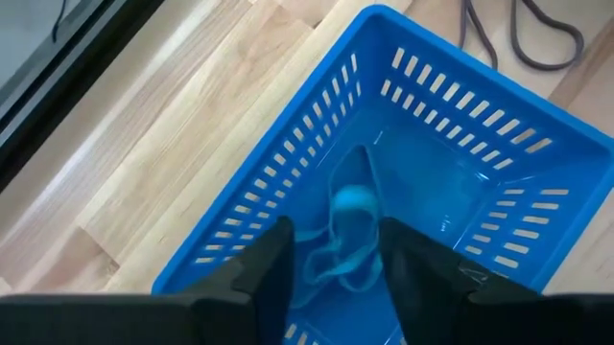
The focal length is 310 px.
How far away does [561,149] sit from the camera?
0.12 meters

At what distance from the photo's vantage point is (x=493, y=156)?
15.4 cm

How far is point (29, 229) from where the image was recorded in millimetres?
194

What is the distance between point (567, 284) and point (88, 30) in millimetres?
306

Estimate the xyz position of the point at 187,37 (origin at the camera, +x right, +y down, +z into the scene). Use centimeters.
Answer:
(-7.9, -8.9, 20.0)

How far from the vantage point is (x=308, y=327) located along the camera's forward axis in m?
0.16

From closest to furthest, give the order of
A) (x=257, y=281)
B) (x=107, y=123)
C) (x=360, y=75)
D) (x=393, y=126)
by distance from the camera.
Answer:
(x=257, y=281) → (x=360, y=75) → (x=393, y=126) → (x=107, y=123)

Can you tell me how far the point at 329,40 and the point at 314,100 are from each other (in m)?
0.08

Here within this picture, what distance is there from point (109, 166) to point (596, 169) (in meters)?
0.24

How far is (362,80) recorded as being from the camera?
0.16 meters

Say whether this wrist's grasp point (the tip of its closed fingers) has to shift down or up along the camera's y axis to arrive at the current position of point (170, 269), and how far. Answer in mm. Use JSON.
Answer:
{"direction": "down", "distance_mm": 18}

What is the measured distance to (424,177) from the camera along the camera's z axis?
169mm

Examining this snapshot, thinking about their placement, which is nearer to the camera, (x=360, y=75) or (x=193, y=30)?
(x=360, y=75)

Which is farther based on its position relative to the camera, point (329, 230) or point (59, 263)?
point (59, 263)

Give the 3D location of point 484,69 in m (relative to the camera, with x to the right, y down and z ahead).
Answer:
(0.067, -0.041, 0.118)

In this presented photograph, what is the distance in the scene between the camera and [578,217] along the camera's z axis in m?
0.11

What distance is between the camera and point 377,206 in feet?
0.55

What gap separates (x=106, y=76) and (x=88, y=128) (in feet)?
0.12

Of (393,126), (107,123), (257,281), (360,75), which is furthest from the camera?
(107,123)

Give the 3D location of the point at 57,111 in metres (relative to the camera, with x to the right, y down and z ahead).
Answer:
(-0.163, -0.041, 0.198)

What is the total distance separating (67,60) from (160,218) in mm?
113

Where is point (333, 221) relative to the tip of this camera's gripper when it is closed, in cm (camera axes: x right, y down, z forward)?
(0.3, 0.6, 5.9)

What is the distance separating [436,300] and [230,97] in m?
0.16

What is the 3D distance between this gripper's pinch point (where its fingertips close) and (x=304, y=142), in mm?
55

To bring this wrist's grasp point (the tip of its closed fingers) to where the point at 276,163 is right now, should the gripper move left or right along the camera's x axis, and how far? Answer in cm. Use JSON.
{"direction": "left", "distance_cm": 2.5}

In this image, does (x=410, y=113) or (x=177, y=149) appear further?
(x=177, y=149)

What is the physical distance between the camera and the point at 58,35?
0.19 m
